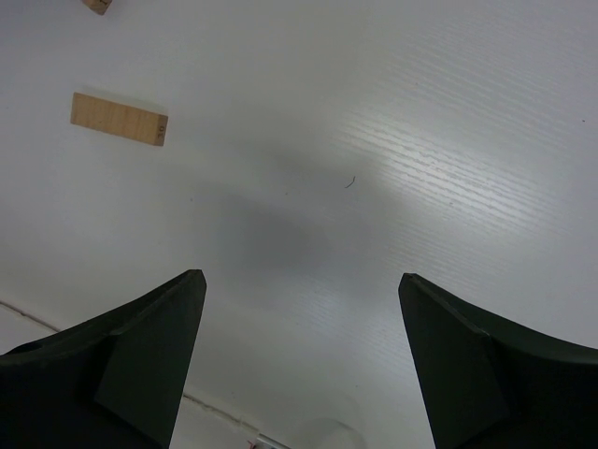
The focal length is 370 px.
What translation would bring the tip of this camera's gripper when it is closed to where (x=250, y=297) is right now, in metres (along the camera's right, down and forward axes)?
(-0.043, 0.036, 0.159)

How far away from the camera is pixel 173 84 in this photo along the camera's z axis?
0.941 feet

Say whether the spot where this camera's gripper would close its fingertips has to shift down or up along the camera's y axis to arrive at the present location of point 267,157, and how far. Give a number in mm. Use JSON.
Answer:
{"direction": "up", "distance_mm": 77}

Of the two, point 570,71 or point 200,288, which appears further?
point 570,71

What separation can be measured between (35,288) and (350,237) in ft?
0.975

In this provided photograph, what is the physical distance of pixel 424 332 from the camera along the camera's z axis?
117mm

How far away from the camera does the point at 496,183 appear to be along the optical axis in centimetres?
26.2

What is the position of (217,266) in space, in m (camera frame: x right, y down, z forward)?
(-0.074, 0.031, 0.307)

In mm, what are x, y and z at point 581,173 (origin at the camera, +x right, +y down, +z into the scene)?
(191, -39, 252)

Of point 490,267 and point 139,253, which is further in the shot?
point 139,253

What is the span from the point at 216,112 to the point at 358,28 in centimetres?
12.2

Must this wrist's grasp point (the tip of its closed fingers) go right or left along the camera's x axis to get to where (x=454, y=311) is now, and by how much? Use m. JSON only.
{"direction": "right", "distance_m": 0.043}

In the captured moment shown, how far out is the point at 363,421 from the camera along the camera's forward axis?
0.312m

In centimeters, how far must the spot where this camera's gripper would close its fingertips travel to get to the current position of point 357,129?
16.0

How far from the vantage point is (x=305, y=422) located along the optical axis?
12.63 inches

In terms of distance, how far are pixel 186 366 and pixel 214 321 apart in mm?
194

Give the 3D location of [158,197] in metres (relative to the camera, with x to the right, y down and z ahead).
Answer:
(-0.123, -0.026, 0.305)

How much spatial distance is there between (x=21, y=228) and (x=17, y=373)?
1.156ft

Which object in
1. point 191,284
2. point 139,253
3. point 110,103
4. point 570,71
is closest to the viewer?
point 191,284

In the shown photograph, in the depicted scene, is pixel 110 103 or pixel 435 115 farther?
pixel 110 103

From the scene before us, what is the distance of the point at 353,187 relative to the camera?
10.97 inches

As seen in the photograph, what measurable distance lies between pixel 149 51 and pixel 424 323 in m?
0.288

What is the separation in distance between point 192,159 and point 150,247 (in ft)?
0.279

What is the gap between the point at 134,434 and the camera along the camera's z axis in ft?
0.292

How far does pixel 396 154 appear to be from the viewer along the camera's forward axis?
0.884 feet

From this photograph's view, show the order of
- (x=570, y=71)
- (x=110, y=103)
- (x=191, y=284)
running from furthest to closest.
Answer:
(x=110, y=103) → (x=570, y=71) → (x=191, y=284)

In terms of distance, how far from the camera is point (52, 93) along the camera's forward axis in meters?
0.304
